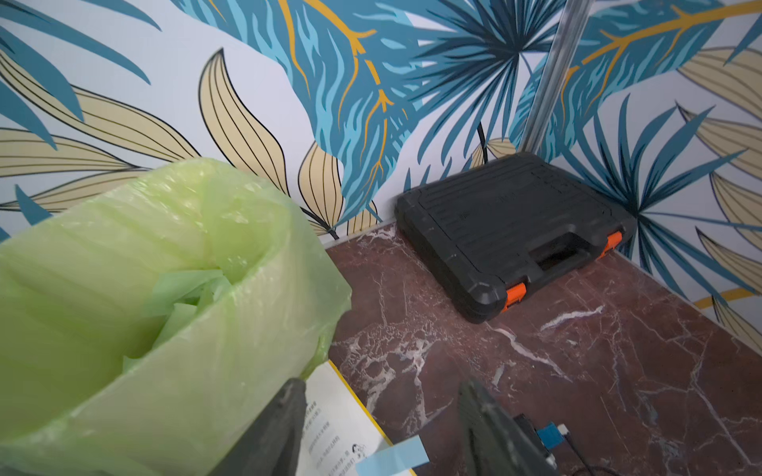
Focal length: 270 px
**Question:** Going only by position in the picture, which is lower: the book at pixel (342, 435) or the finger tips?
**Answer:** The book at pixel (342, 435)

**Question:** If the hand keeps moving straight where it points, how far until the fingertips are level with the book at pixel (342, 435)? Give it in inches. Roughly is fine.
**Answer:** 4 inches

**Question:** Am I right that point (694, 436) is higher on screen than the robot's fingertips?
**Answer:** No

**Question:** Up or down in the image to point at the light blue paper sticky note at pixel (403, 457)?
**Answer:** Down

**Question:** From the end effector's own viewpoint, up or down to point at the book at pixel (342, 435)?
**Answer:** Down

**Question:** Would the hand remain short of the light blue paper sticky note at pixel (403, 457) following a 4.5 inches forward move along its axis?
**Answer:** No

